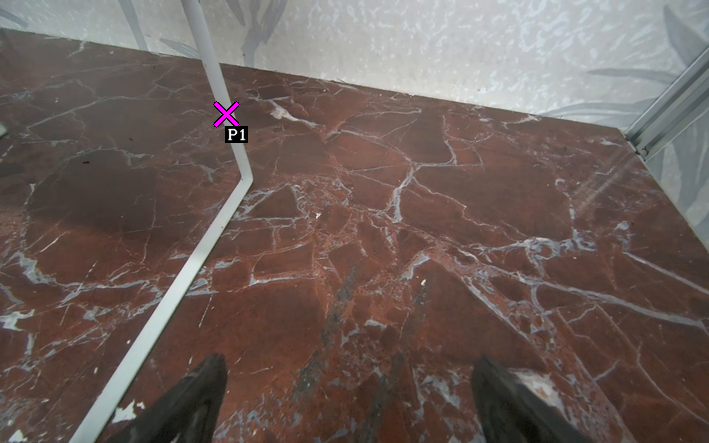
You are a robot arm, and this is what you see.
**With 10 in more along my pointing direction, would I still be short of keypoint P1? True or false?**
False.

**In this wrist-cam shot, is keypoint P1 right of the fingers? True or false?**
False.

